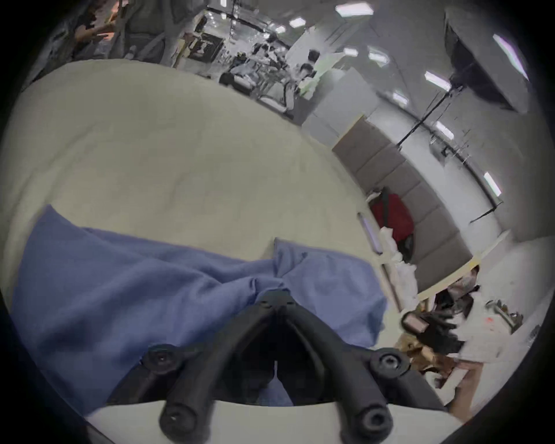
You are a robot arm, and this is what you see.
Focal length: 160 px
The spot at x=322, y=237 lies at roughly 29 centimetres from the camera.
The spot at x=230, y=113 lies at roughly 40 centimetres from the camera.
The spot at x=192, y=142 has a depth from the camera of 22 centimetres.
